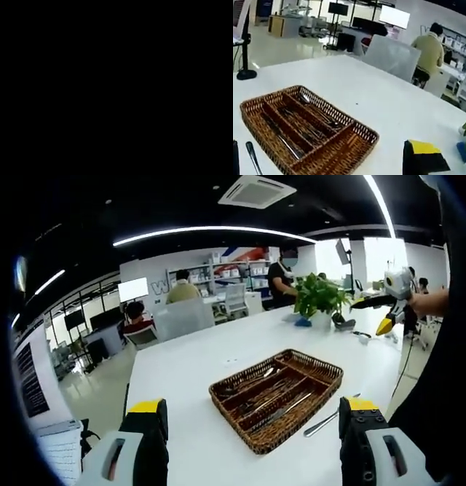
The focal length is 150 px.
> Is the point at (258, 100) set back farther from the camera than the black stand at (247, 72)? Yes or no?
no
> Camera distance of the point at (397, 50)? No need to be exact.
Approximately 45in.
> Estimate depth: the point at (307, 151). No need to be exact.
About 13in from the camera.
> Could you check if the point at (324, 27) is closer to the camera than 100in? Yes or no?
no
